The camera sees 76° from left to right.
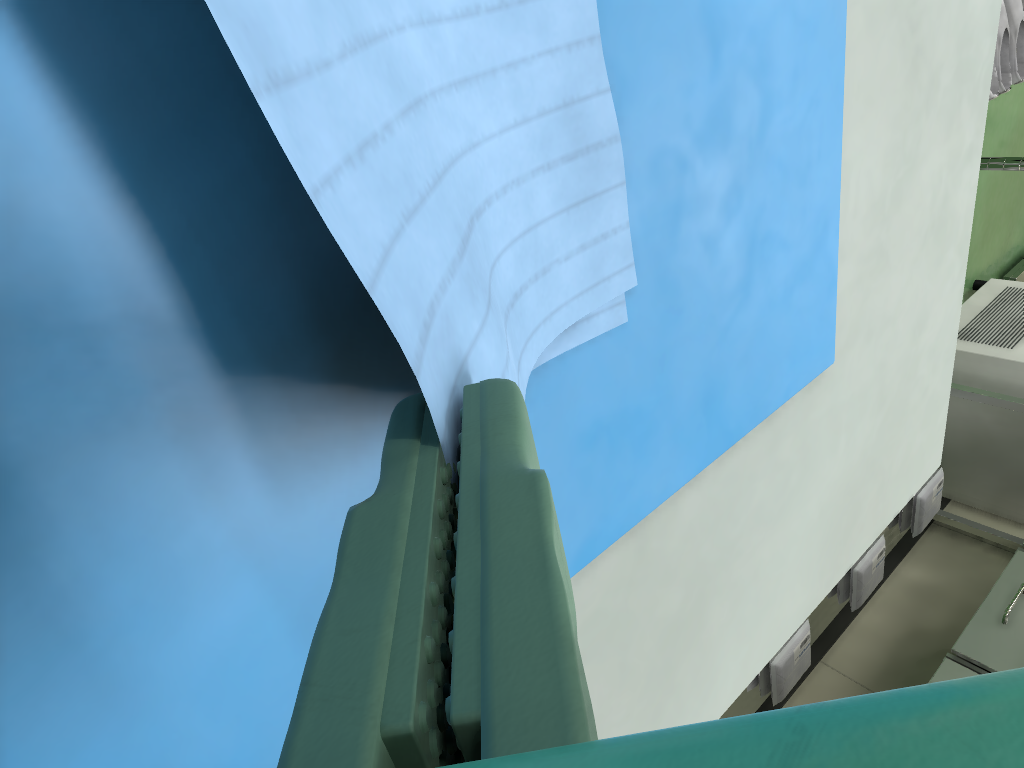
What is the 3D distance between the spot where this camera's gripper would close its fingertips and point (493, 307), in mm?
20

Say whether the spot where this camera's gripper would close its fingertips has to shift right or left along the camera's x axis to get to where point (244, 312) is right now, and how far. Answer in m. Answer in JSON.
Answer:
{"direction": "left", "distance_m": 0.051}

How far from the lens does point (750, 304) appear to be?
28.1cm

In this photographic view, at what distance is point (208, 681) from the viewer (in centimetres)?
16.7

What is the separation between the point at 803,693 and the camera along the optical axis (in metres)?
2.209

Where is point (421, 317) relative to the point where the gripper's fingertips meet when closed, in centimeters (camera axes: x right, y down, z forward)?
(-0.6, -1.3, -3.4)

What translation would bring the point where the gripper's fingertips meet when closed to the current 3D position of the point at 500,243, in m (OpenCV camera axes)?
(0.007, -0.038, 0.026)

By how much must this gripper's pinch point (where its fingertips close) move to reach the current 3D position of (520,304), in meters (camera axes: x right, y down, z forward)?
(0.012, -0.024, 0.038)

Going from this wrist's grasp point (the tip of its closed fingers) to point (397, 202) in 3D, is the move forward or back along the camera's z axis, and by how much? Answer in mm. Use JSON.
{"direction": "back", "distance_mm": 27}

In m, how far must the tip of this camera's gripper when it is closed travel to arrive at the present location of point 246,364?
0.053

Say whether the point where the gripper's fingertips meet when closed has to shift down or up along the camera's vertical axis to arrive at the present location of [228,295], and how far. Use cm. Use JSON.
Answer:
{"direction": "up", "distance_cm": 2.1}

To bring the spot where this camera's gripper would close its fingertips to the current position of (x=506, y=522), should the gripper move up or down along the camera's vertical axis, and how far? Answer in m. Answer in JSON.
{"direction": "down", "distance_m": 0.017}

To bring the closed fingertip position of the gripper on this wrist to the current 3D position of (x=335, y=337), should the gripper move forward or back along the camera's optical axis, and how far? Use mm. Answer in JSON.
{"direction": "forward", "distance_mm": 19}

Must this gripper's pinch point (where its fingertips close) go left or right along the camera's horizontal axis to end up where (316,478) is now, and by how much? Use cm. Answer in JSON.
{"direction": "left", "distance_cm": 4.2}

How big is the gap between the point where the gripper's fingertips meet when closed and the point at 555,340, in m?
0.071

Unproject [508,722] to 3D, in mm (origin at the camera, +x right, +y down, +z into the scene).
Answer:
(0, 31, 60)

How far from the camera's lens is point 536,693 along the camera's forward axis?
2.47 inches

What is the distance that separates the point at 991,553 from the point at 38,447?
318.2 cm

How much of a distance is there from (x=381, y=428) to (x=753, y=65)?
0.625 ft

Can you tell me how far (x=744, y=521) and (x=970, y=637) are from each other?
1610 millimetres
